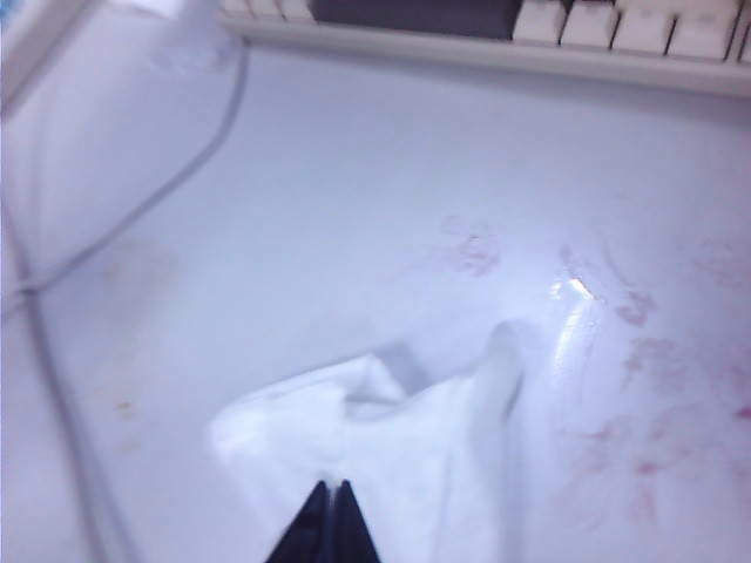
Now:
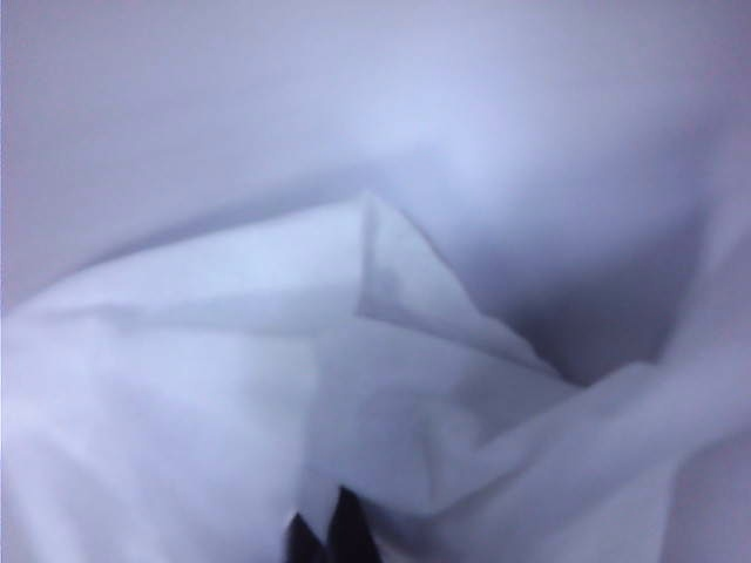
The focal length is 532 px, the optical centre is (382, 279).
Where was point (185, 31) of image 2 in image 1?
[687, 214]
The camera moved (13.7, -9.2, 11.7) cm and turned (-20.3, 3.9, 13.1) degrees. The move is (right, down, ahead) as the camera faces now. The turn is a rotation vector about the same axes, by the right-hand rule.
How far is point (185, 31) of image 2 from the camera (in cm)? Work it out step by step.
In image 1: (687, 214)
Lens distortion: small
Corrected for the turn = (687, 214) rotated by (20.3, -3.9, -13.1) degrees = (631, -62)
Shift in x = 631 − 185 = 446 px
Pixels from centre = 631 − 382 = 249 px
Depth = (focal length × move right − pixels from centre × move ahead) / shift = (532 × 13.7 − 249 × 11.7) / 446 = (7288.4 − 2913.3) / 446 = 4375.1 / 446 = 9.8 cm
